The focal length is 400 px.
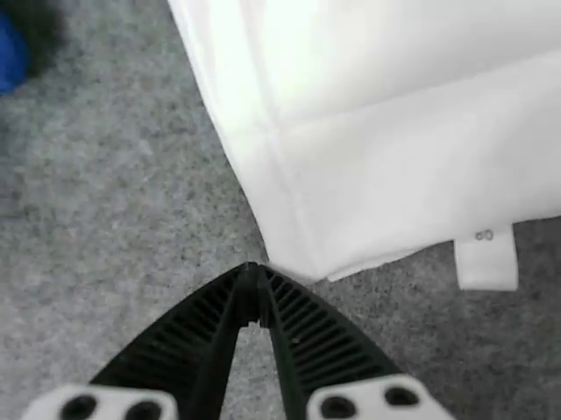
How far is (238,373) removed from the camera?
147 mm

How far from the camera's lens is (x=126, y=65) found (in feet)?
0.393

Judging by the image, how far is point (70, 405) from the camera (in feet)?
0.233

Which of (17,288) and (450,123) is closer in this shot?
(450,123)

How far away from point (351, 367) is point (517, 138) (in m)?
0.087

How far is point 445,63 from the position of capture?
0.378 ft

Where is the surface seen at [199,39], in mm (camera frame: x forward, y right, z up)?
(116, -21, 48)

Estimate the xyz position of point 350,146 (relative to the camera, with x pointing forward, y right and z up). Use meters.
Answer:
(0.123, 0.024, 0.018)

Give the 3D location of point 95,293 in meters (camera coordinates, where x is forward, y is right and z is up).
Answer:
(0.141, -0.062, -0.031)

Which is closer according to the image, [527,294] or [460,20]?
[460,20]

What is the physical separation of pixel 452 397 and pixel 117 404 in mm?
127

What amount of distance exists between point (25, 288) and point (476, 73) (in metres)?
0.162

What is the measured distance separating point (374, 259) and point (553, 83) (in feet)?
0.242

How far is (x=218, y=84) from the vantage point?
0.120m

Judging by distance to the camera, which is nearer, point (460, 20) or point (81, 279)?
point (460, 20)

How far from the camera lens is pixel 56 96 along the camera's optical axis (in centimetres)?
12.3

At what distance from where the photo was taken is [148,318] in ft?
0.470

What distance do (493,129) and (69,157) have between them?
0.430ft

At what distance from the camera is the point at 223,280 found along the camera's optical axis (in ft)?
0.372

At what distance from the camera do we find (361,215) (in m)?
0.129
